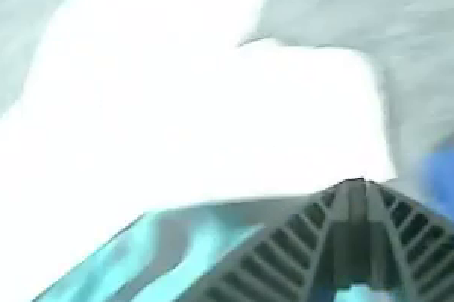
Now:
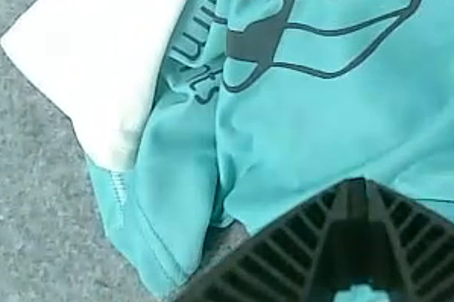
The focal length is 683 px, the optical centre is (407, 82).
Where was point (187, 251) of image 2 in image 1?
out of view
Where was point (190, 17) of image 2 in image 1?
out of view
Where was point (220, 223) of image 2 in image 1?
out of view
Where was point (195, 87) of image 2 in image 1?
out of view
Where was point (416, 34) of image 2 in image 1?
out of view
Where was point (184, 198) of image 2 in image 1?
out of view
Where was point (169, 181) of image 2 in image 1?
out of view
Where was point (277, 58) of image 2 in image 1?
out of view
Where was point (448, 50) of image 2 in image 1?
out of view
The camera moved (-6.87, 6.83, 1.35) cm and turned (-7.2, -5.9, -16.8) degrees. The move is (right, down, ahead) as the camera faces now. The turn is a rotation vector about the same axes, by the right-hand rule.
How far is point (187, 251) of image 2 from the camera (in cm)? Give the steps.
In image 1: out of view, so can't triangulate
Depth ≈ 31.8 cm
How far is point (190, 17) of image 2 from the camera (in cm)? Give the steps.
In image 1: out of view, so can't triangulate
Depth ≈ 31.7 cm
